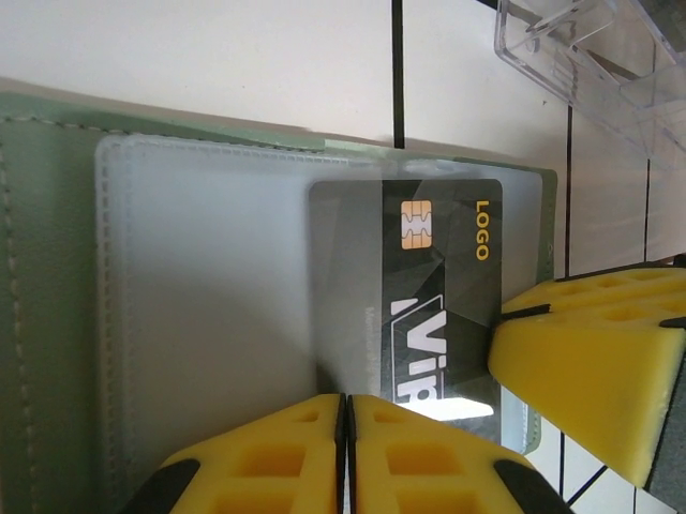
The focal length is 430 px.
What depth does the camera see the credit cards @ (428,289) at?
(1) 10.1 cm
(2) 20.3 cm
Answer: (1)
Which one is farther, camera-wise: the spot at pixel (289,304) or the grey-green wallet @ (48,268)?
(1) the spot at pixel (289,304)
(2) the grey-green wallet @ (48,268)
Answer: (1)
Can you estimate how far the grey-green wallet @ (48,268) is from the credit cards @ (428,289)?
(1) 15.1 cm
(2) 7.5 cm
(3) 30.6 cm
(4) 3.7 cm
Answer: (2)
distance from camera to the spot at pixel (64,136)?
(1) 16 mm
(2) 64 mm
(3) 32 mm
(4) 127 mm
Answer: (2)
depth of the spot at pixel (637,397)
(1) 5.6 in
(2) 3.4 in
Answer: (2)
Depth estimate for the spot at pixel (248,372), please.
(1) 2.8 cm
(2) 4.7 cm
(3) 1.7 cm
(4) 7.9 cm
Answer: (4)
